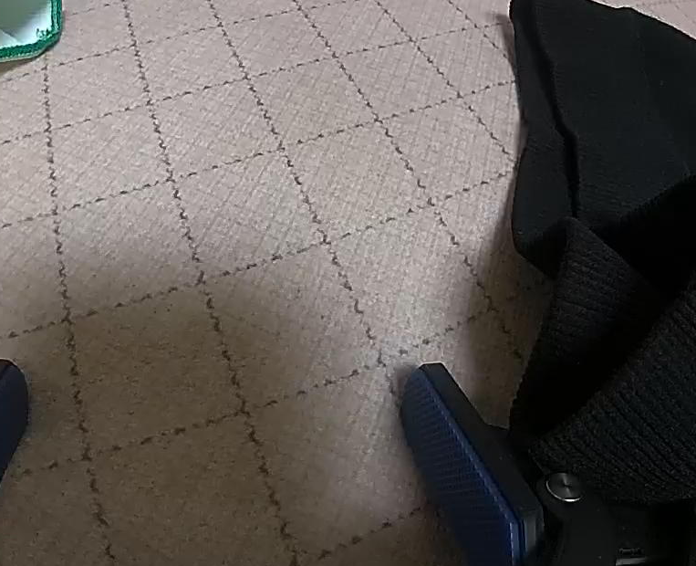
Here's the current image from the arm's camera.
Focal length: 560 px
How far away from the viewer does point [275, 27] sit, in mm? about 197 millimeters
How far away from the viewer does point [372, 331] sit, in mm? about 132 millimeters
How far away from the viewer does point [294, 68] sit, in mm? about 184 millimeters
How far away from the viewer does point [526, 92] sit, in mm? about 189 millimeters
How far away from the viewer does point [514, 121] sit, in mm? about 183 millimeters
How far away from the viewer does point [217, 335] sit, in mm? about 124 millimeters
